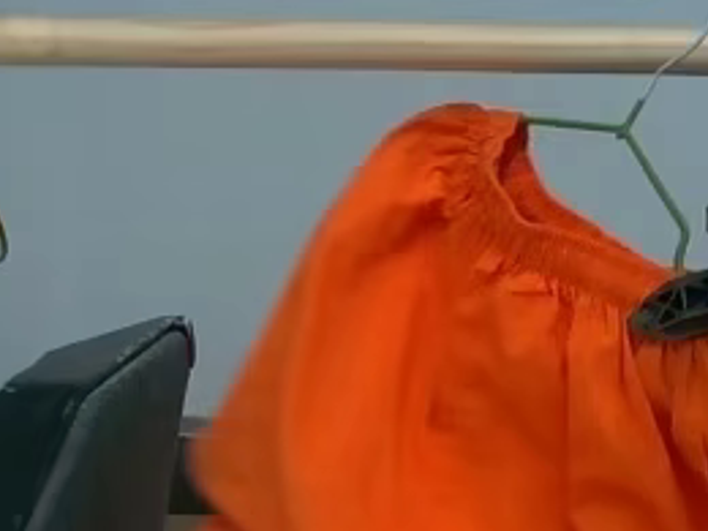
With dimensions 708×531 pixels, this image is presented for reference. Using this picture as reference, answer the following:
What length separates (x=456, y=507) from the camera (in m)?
0.56

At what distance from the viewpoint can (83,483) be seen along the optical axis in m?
0.07

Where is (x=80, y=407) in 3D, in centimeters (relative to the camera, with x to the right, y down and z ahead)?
(-2.0, 1.0, 7.8)

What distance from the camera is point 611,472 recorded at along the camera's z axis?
50.8cm

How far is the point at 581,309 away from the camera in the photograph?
53.6 cm

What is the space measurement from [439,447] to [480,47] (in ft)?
0.70

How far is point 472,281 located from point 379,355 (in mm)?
64

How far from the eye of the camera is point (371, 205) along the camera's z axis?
596 millimetres

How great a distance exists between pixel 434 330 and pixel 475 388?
4.0cm

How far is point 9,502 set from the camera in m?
0.07

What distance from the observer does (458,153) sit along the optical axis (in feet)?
1.91

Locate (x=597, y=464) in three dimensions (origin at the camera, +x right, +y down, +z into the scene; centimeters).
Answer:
(11.7, 9.6, 51.2)

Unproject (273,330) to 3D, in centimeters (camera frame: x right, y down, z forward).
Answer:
(-4.6, 3.7, 61.2)

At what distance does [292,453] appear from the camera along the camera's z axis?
56.6 centimetres

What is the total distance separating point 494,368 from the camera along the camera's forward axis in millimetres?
562
